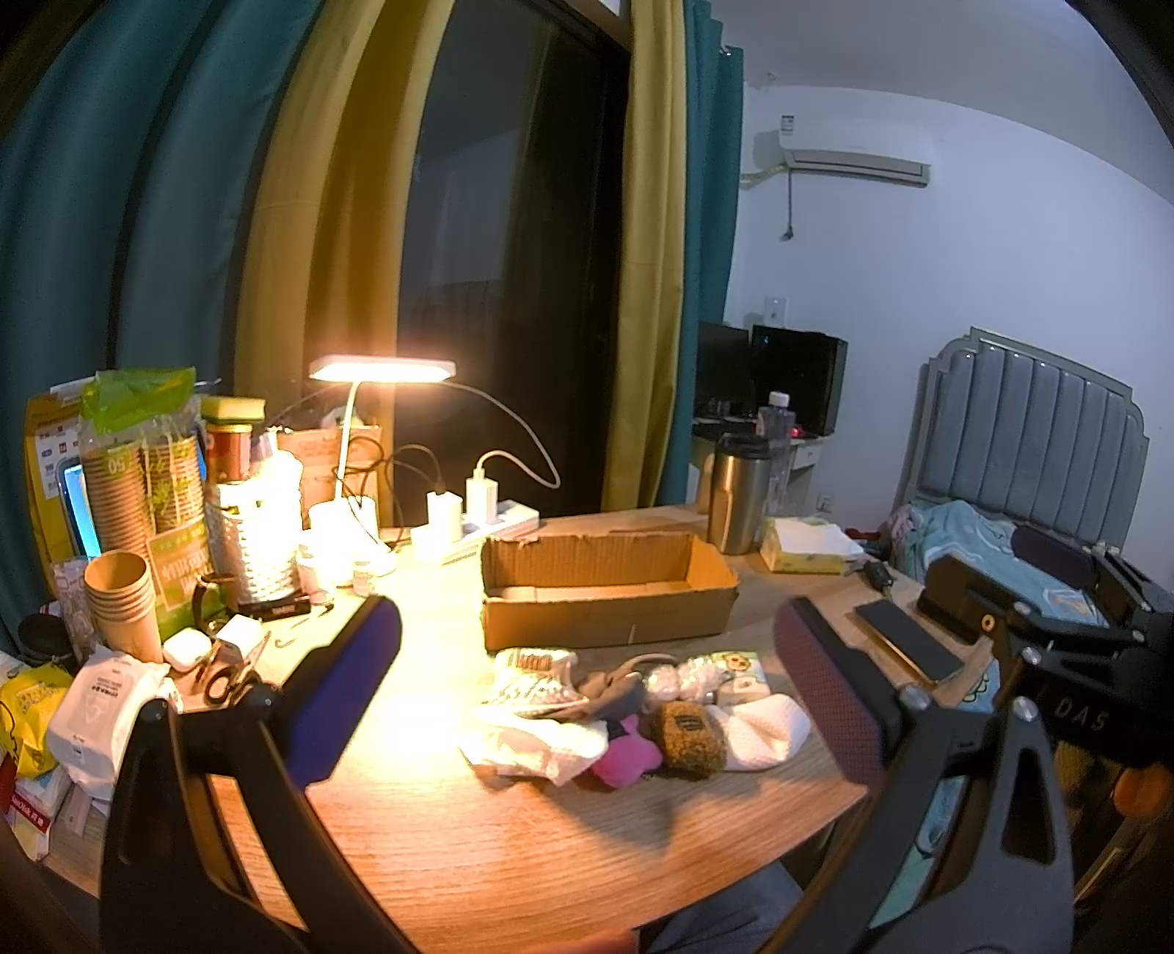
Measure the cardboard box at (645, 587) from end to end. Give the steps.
Physical size ≈ 28.0 cm
Edges: (484, 595), (737, 584)
Size in pixels = √((737 − 484)² + (595 − 584)²) = 253 px
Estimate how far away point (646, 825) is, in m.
0.23
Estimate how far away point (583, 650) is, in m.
0.42
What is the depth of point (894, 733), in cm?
5.8
